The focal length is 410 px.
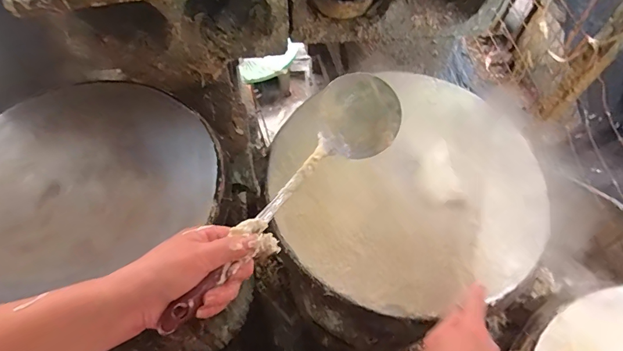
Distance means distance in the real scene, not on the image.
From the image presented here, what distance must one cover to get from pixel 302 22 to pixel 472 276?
0.51 metres

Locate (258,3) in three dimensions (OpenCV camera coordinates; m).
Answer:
(-0.096, -0.313, 0.743)

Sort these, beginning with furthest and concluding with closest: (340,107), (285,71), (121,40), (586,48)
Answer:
1. (285,71)
2. (586,48)
3. (121,40)
4. (340,107)

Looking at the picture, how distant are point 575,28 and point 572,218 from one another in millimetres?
415

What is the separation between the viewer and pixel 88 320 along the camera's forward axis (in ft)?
1.06

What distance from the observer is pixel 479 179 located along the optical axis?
51.7cm

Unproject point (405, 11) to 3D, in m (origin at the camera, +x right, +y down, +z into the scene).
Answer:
(0.167, -0.291, 0.725)

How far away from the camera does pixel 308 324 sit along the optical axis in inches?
48.55

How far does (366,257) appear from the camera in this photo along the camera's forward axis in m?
0.51

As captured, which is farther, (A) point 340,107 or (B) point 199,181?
(B) point 199,181

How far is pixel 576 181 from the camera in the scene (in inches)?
35.56

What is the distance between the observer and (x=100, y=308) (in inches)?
12.74

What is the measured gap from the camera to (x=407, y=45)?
781 mm

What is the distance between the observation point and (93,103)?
61.5 cm

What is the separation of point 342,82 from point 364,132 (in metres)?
0.06

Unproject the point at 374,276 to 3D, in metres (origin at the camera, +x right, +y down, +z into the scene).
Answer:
(0.076, 0.123, 0.494)

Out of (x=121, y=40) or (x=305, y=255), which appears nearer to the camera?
(x=305, y=255)

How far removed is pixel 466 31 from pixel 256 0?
39.2cm

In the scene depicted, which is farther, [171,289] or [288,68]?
[288,68]

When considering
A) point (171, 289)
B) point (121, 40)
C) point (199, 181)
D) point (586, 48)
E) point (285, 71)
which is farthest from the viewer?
point (285, 71)

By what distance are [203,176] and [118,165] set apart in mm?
118

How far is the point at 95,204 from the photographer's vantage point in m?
0.53

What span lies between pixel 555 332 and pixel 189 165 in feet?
1.62
